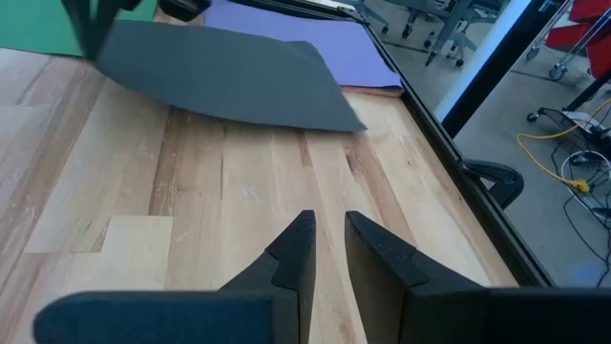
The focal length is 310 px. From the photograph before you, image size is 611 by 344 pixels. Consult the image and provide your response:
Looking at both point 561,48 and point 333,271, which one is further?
point 561,48

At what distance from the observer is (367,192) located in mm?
327

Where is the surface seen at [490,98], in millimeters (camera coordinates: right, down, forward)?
(1613, -653, 2682)

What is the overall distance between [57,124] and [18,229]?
111 mm

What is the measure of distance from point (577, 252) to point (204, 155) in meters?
2.06

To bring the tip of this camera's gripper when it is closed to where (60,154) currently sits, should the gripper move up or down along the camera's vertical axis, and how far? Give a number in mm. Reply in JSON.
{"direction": "up", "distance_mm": 35}

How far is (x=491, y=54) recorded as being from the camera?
1.27 meters

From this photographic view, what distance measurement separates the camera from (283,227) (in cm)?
26.9

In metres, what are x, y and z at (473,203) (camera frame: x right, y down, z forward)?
(0.193, 0.033, 0.354)

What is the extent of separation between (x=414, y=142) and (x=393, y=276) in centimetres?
37.8

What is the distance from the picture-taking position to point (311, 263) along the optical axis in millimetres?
81

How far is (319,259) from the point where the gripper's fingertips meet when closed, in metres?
0.16

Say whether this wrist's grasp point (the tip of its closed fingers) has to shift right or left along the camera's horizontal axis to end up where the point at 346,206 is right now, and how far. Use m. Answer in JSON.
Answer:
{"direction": "right", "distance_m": 0.030}

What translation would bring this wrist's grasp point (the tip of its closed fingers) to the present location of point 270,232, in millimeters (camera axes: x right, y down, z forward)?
(-39, 31, 154)

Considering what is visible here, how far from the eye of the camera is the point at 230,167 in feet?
0.98

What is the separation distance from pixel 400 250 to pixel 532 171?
2470 millimetres

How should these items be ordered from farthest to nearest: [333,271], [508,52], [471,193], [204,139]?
1. [508,52]
2. [471,193]
3. [204,139]
4. [333,271]

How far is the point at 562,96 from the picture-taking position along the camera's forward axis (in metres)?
3.24

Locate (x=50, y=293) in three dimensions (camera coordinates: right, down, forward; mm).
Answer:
(-157, 74, 190)

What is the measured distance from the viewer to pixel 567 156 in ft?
7.60

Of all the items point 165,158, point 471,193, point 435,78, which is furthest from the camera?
point 435,78

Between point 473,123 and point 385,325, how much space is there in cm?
255.2

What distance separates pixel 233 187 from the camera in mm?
284

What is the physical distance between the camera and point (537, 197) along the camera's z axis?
1.86 meters

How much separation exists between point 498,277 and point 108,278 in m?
0.33

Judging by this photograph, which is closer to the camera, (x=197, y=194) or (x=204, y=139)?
(x=197, y=194)

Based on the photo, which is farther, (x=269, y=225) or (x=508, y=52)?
(x=508, y=52)
